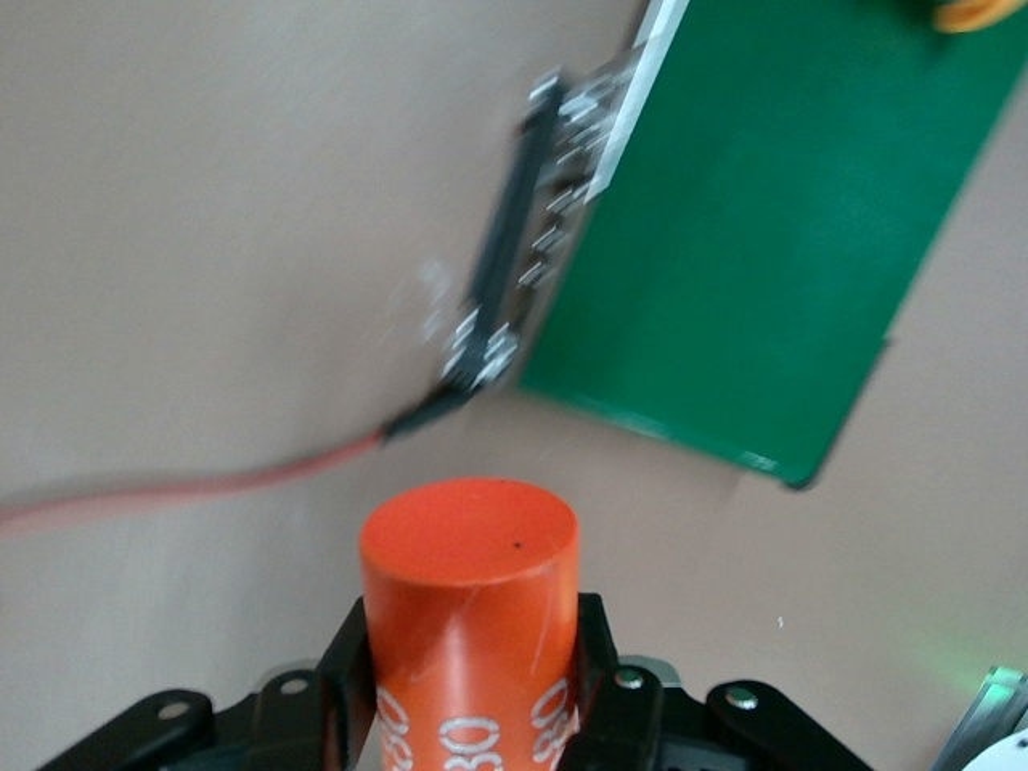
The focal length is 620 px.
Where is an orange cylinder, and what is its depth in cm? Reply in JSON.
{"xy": [469, 561], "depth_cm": 11.8}
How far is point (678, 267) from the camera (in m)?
0.241
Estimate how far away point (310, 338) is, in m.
0.282
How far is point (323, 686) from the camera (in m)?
0.116
